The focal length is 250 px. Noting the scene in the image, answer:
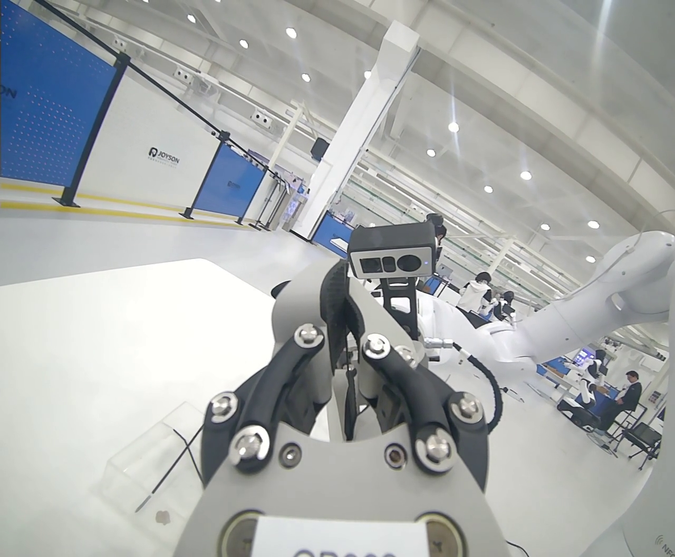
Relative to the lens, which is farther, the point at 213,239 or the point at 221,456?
the point at 213,239

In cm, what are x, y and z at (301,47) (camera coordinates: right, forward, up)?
(-76.8, 436.5, 419.6)

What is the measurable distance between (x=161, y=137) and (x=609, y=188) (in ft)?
21.341

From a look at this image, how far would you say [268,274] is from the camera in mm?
2831

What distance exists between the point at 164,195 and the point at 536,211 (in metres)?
6.685

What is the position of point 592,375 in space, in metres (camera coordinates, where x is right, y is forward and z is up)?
(3.811, 3.582, -1.476)

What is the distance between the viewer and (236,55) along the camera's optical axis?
4.824 m

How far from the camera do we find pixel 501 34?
10.060 feet

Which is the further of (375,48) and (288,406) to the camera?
(375,48)

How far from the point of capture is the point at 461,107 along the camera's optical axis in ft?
14.336

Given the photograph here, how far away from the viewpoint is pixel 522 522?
4.342ft

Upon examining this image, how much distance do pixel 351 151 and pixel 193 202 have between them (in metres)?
2.869

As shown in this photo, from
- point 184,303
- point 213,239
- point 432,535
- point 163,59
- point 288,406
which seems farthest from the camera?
point 163,59

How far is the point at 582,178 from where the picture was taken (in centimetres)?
421.0

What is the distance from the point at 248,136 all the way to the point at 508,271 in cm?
649.9

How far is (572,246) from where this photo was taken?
5.381 meters

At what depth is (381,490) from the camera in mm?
52
